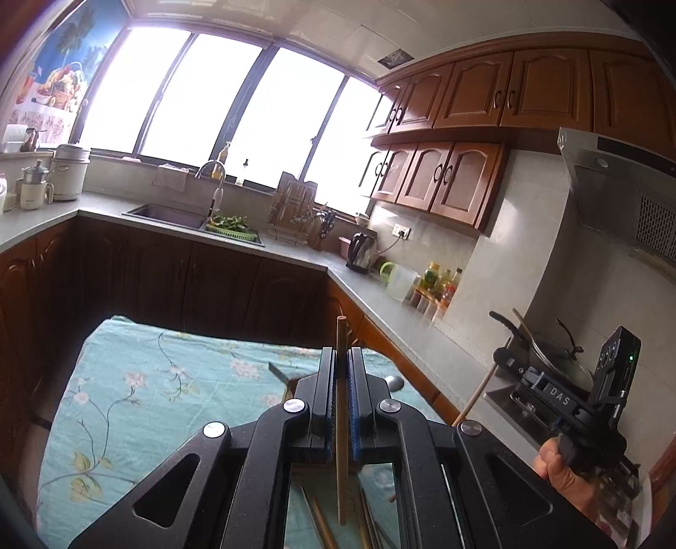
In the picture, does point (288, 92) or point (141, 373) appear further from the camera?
point (288, 92)

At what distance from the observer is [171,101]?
121.7cm

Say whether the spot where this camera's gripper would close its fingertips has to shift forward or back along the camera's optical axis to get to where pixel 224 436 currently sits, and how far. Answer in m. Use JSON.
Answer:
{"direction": "back", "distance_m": 0.070}

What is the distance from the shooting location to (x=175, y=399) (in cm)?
35.8

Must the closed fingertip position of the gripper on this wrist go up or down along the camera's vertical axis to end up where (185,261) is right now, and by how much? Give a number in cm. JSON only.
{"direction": "up", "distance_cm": 17.3}

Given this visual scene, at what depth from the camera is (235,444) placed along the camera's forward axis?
0.06 meters

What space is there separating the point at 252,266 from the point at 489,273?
43.70 inches

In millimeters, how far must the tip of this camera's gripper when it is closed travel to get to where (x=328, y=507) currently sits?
315

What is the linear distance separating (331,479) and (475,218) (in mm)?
1182

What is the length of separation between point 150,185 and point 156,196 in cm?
9.8

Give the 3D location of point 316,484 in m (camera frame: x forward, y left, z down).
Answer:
(0.322, 0.035, 0.287)

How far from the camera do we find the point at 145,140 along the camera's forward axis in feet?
4.14

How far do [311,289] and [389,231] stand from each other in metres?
0.92

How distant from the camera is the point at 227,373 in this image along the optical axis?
474 millimetres

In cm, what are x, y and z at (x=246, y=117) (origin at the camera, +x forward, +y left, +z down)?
(146.1, 63.2, -116.6)

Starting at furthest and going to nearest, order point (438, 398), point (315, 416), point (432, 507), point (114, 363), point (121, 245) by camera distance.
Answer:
point (121, 245) → point (438, 398) → point (114, 363) → point (315, 416) → point (432, 507)

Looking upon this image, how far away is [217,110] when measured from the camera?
137.5 cm

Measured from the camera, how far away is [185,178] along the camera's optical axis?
1.46 m

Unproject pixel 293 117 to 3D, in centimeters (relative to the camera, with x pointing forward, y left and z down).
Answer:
(157.6, 32.7, -120.5)

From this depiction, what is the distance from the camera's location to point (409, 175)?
5.252 ft

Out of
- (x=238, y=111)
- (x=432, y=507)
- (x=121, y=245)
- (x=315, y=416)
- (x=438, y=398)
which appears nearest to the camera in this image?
(x=432, y=507)

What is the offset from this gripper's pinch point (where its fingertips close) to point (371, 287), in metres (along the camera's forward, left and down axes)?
(1.315, -0.170, -0.051)

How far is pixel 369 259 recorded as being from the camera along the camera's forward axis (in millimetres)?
1745

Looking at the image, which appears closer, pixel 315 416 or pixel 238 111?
pixel 315 416

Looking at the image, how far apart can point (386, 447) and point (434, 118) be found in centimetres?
171.5

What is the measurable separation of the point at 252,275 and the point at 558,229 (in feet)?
4.56
